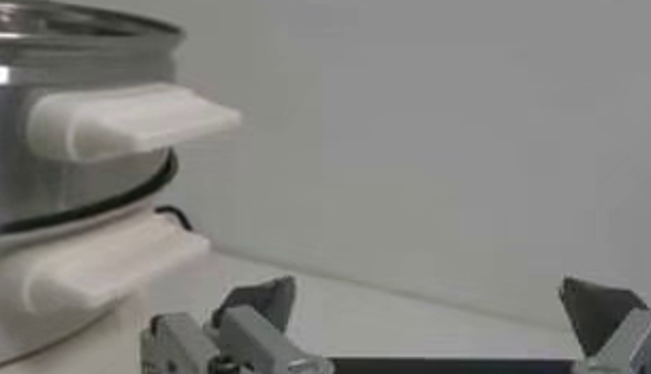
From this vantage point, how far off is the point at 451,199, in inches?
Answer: approx. 23in
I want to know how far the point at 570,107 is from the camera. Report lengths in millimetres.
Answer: approx. 539mm
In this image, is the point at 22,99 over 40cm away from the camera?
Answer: no
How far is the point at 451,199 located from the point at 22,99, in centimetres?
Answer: approx. 40cm
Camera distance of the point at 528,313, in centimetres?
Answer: approx. 59cm
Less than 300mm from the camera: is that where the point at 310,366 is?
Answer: yes
